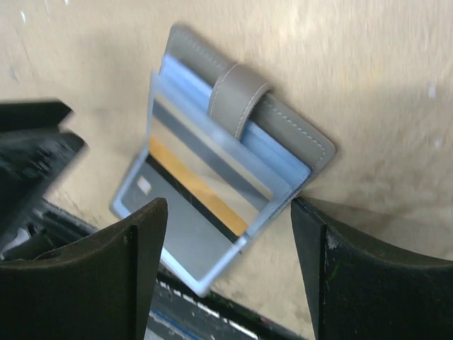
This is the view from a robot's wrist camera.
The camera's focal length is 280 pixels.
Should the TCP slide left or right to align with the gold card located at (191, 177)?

left

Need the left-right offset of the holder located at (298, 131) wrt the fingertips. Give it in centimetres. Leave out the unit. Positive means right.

3.2

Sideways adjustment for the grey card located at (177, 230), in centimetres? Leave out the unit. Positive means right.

-3.7

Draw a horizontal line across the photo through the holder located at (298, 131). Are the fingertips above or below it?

below

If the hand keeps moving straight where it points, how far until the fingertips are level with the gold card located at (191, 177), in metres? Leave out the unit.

0.024

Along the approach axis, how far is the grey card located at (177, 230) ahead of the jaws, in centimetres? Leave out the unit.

1.1

